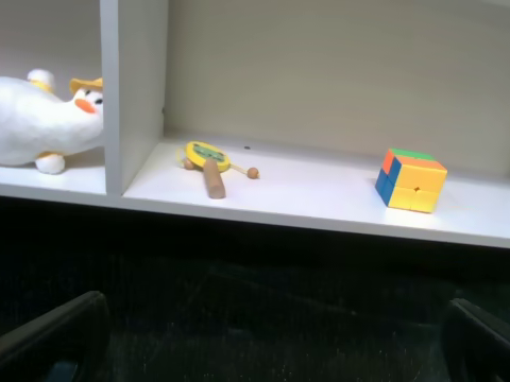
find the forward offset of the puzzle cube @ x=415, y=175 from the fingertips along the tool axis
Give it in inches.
Roughly 9.6 in.
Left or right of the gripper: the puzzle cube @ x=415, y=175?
Right for the puzzle cube @ x=415, y=175.
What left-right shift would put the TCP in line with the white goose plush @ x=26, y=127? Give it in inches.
Approximately 8.6 in left.
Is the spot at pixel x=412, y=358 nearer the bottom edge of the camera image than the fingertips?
Yes.
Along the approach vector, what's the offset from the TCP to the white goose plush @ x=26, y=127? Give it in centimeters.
Still 18.6 cm.
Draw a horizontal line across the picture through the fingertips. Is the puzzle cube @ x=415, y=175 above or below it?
The puzzle cube @ x=415, y=175 appears above the fingertips in the picture.
